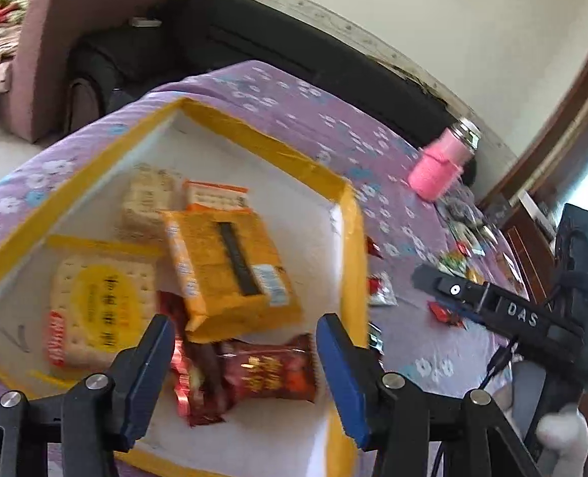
Give a pixel on a yellow-rimmed white box, and its distance along the optical axis in centimetres. Write "can't see it" for anything that's not in the picture.
Answer: column 261, row 146, 33.7cm
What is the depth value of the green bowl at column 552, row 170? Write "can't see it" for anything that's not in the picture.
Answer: can't see it
Give a pixel on the dark sofa, and its distance along the optical axis in centimetres. Write "can't see it" for anything that's not in the picture.
Answer: column 311, row 45, 135.4cm
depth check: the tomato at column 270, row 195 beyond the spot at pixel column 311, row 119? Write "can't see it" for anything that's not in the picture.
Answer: can't see it
